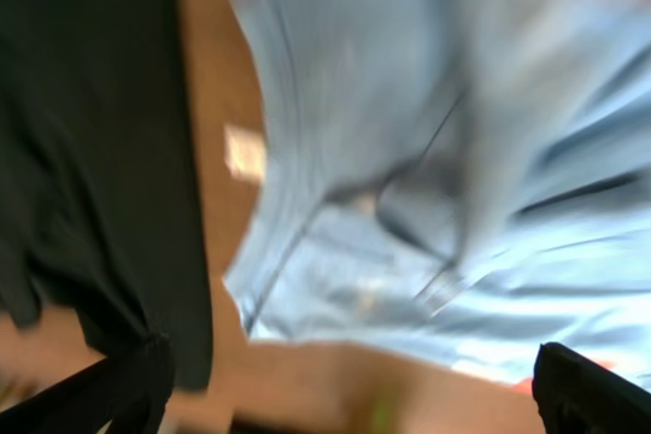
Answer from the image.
To grab the black garment at 86,234, do I steer left or right? Use a full sentence.
With the gripper as reference, the black garment at 86,234 sits to the left.
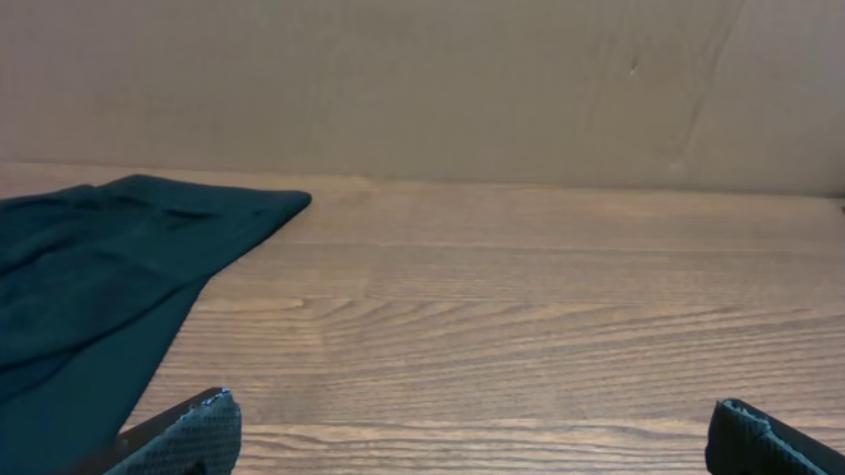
To grab the black garment at 111,250, do I steer left or right? Use a full sentence.
With the gripper as reference, the black garment at 111,250 sits to the left.
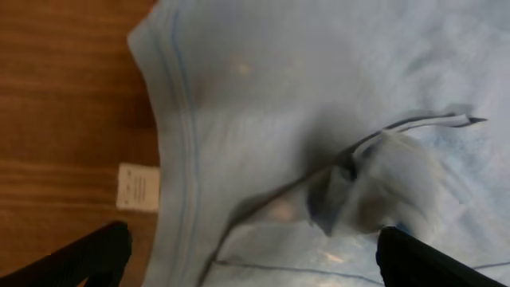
To grab the small white tag, do I steer left or right? Use a full sentence.
With the gripper as reference, the small white tag sits to the left.
